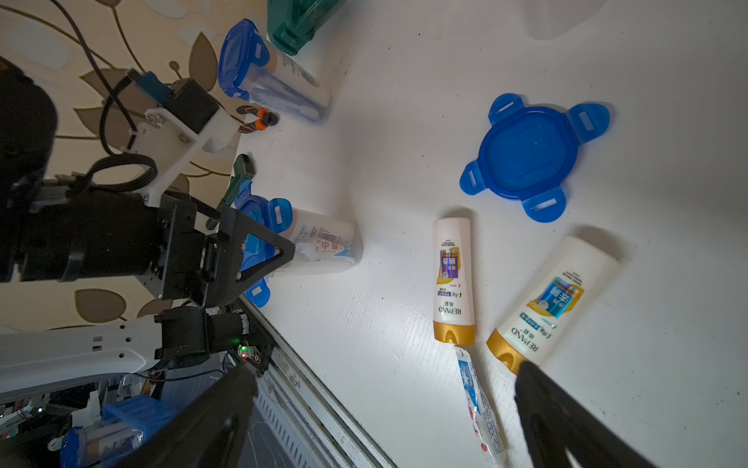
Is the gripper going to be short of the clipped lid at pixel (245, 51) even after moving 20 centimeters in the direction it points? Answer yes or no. Yes.
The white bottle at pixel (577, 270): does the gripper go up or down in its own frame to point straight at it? It's down.
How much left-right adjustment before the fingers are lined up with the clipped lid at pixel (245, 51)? 171 millimeters to the left, approximately.
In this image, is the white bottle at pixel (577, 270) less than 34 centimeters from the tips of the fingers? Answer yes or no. Yes.
